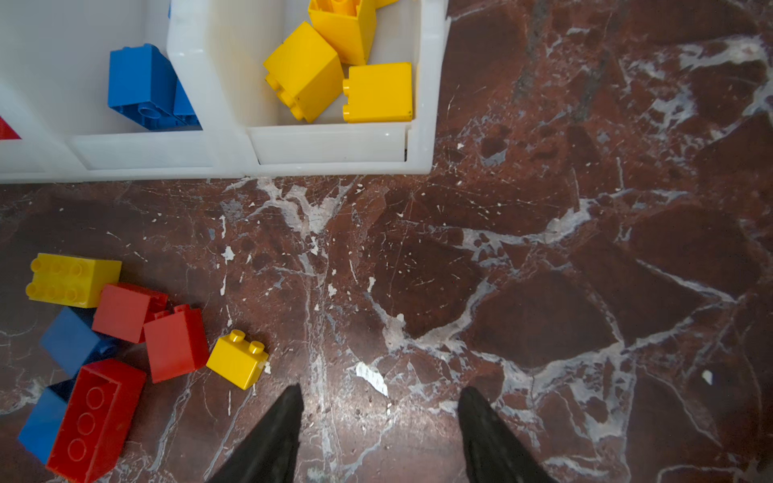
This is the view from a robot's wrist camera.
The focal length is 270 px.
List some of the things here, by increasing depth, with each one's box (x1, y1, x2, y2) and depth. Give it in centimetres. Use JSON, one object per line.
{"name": "yellow toy block", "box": [308, 0, 376, 66], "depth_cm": 16.5}
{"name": "yellow toy block", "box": [343, 62, 413, 123], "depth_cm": 16.6}
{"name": "white plastic bin", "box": [0, 0, 449, 182], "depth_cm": 16.8}
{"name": "yellow toy block", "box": [263, 22, 343, 123], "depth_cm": 17.1}
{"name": "yellow toy block", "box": [206, 330, 269, 390], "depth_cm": 17.8}
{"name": "red toy block", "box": [46, 359, 147, 483], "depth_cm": 17.8}
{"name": "blue toy block", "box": [108, 43, 185, 130], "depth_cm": 18.3}
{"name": "red toy block", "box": [144, 305, 209, 383], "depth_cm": 18.4}
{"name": "red toy block", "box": [92, 283, 168, 343], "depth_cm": 19.1}
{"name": "yellow toy block", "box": [26, 253, 122, 308], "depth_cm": 19.3}
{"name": "blue toy block", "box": [40, 307, 118, 377], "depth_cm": 19.3}
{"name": "blue toy block", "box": [174, 79, 200, 126], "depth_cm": 19.6}

